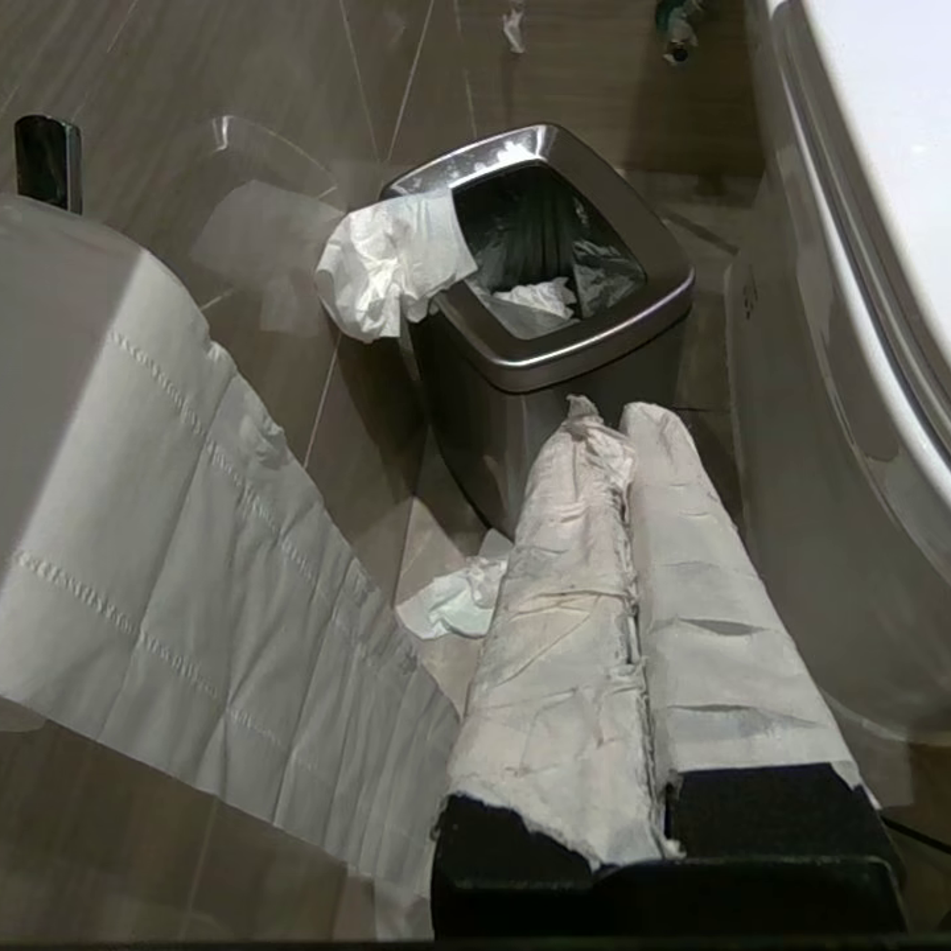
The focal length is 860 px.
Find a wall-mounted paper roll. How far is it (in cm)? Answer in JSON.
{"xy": [45, 539], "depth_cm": 16.3}
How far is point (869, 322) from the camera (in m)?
0.421
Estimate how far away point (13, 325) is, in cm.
17.1
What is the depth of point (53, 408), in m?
0.169
